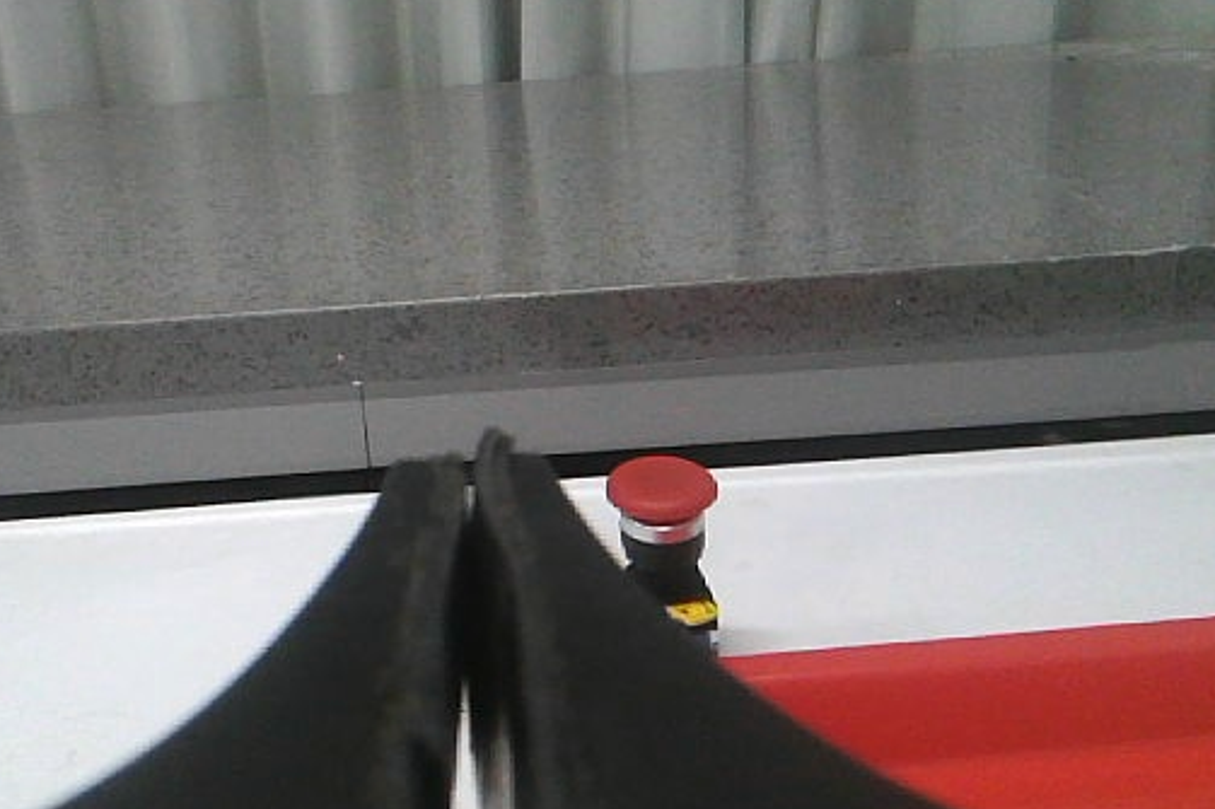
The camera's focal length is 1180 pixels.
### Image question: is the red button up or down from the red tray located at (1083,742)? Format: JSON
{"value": "up"}

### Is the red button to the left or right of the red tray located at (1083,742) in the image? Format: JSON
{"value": "left"}

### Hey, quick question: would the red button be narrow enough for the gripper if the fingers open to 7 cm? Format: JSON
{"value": true}

